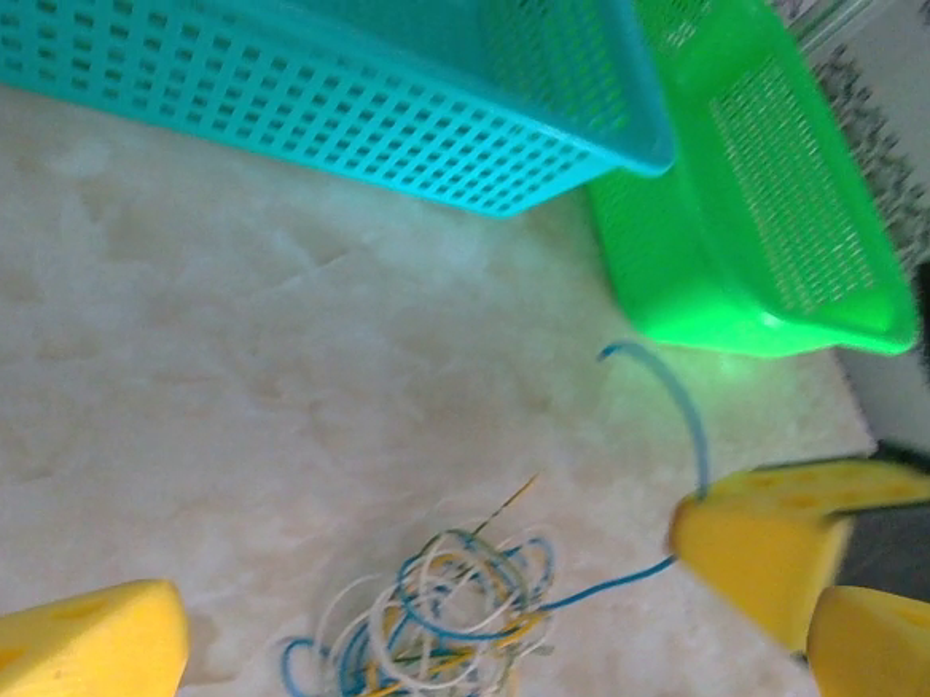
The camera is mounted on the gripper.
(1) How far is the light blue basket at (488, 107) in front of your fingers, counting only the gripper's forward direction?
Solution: Still 21.0 centimeters.
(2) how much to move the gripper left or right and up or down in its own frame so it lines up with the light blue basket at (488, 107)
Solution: You'd move 0.4 centimeters to the left and 6.3 centimeters up.
